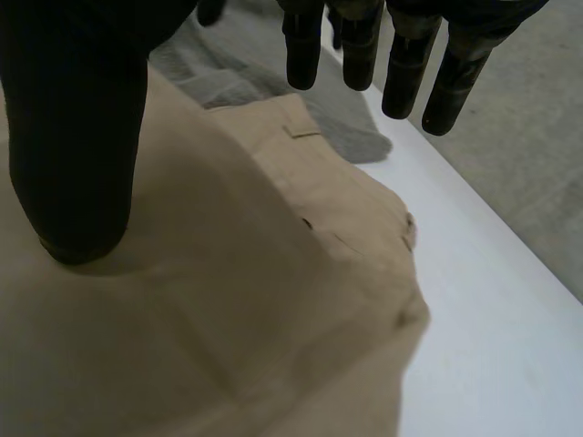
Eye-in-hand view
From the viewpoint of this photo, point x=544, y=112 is 616 mm away.
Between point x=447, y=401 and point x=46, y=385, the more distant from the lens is point x=447, y=401.
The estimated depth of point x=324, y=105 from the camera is 536 mm.
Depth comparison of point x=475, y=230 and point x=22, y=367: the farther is point x=475, y=230.
